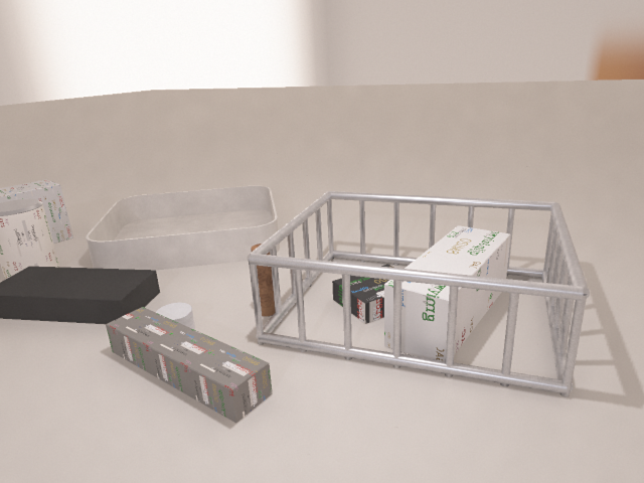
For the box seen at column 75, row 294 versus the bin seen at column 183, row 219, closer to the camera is the box.
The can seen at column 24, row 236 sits 682 millimetres from the camera.
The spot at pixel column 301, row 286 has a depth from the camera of 476 millimetres.
